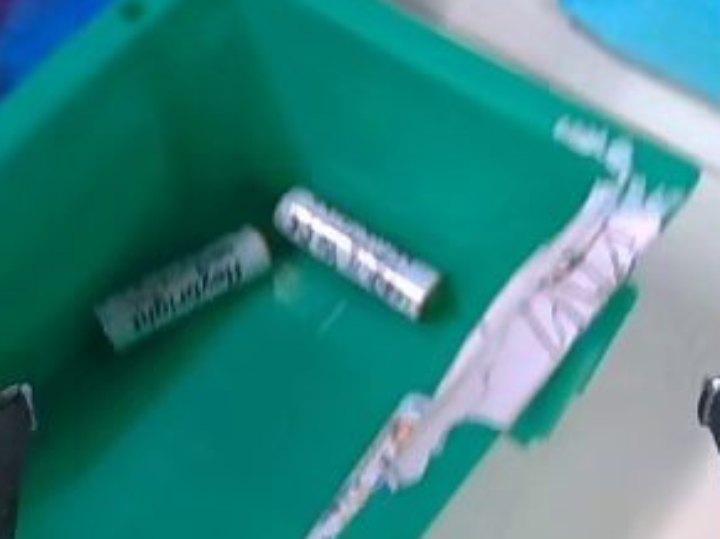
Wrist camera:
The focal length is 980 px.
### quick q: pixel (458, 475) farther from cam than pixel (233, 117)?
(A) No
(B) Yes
A

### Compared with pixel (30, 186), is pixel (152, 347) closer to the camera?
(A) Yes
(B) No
B

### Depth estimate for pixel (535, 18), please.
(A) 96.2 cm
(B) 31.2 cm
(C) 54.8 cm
B

